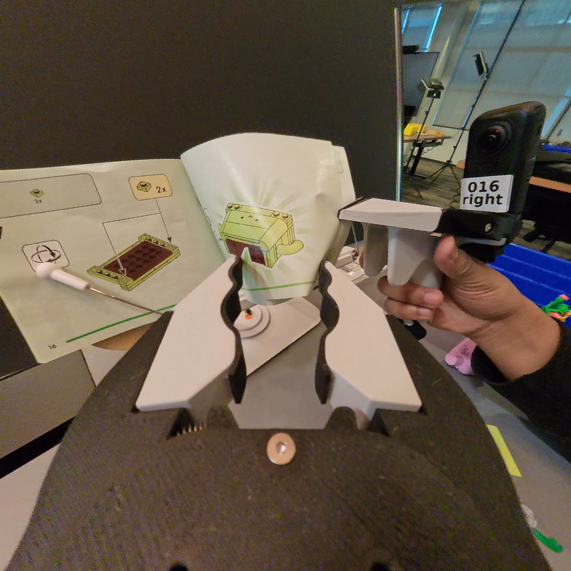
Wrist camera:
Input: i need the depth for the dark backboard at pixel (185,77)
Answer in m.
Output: Its depth is about 0.159 metres.
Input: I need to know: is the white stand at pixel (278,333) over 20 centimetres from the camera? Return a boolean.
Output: True
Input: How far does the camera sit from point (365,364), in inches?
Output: Point (365,364) sits about 2.9 inches away.
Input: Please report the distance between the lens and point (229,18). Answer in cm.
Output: The camera is 16.9 centimetres from point (229,18).
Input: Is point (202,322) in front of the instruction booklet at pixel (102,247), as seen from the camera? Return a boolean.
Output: True
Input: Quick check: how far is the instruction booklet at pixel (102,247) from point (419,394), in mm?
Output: Approximately 177 millimetres.
